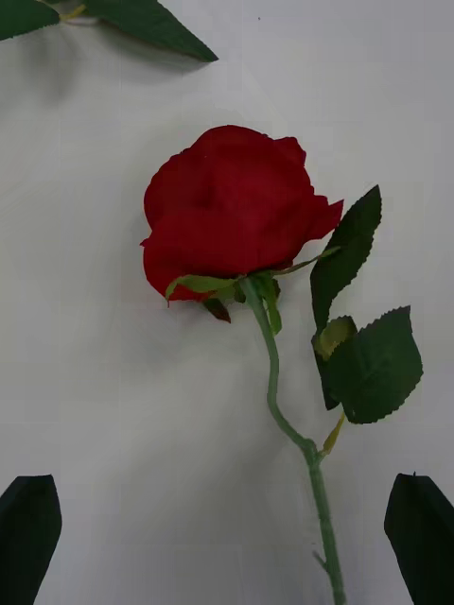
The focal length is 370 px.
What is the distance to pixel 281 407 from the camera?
0.204m

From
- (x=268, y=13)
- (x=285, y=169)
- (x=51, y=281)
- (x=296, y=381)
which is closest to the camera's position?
(x=285, y=169)

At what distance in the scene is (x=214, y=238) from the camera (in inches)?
5.80

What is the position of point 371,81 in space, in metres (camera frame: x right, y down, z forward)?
(0.108, -0.163, 0.270)

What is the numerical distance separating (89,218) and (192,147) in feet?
0.231

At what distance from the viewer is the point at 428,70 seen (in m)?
0.293

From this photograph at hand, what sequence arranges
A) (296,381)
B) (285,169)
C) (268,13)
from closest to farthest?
(285,169) < (296,381) < (268,13)

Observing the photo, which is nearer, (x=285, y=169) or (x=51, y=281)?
(x=285, y=169)

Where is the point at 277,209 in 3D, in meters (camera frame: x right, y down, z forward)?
(0.021, -0.038, 0.150)

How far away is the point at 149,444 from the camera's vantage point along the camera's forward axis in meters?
0.179

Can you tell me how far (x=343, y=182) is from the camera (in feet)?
0.805

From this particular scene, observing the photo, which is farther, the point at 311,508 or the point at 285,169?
the point at 311,508

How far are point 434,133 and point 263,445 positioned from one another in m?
0.264

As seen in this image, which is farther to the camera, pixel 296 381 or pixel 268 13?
pixel 268 13

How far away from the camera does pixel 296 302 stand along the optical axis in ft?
0.717

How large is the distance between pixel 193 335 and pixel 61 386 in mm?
67

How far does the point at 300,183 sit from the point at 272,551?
181mm

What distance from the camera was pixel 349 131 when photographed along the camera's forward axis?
25.5cm

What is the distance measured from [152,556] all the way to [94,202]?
175mm

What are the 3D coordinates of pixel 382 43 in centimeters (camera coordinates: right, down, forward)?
(12.1, -19.9, 28.1)

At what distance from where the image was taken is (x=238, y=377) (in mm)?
200

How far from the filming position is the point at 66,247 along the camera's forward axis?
183mm

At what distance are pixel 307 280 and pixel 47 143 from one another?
0.526ft
